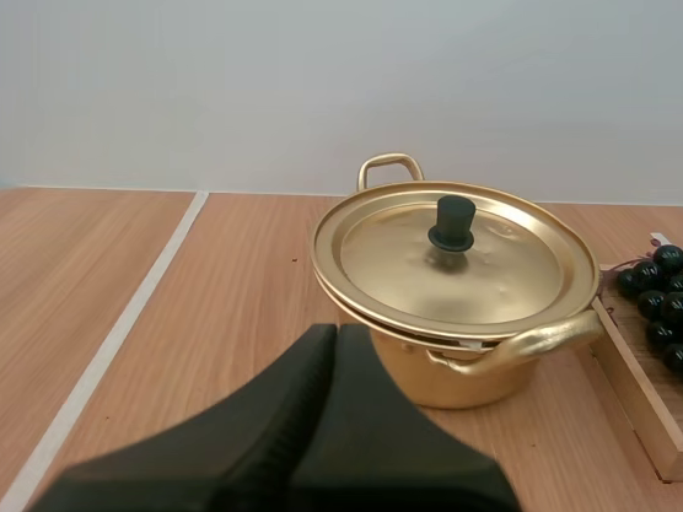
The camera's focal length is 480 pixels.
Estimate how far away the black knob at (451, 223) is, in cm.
28.6
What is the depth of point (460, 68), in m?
0.437
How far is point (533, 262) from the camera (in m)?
0.287
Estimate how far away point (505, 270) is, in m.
0.273
